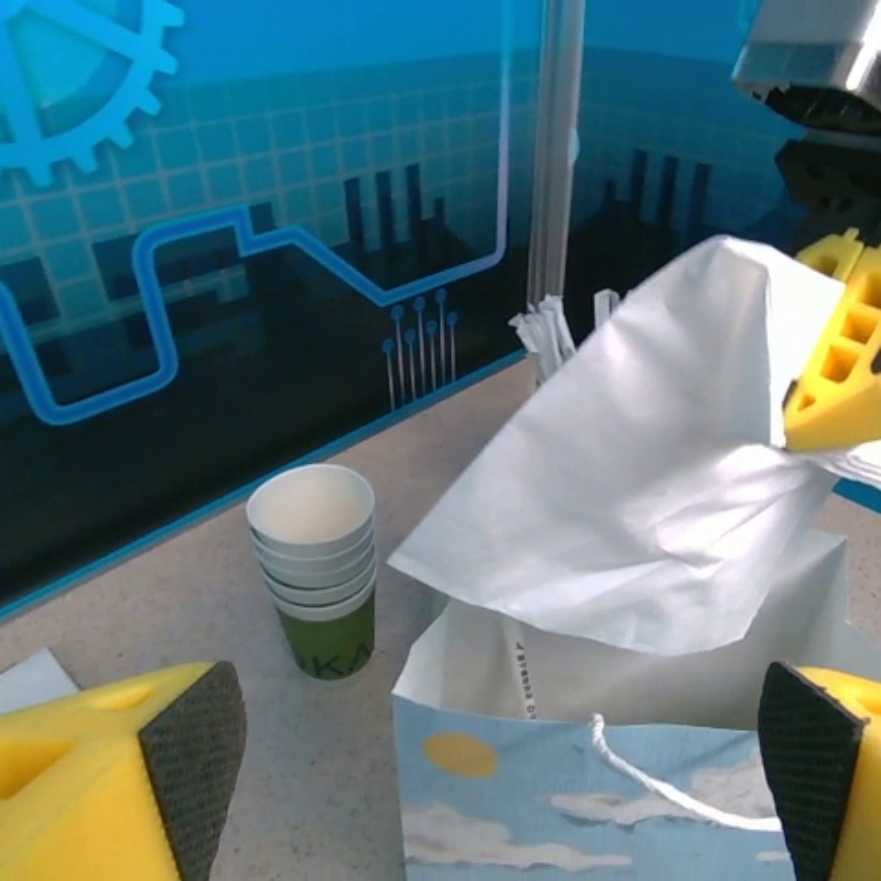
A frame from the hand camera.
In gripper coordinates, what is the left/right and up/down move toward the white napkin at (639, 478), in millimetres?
43 mm to the right, 40 mm down.
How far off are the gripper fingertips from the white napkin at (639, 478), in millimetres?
141 mm.
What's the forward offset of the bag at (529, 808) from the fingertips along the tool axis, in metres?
0.124 m.
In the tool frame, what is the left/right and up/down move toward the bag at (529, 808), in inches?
0.5 in to the right, 7.7 in down.
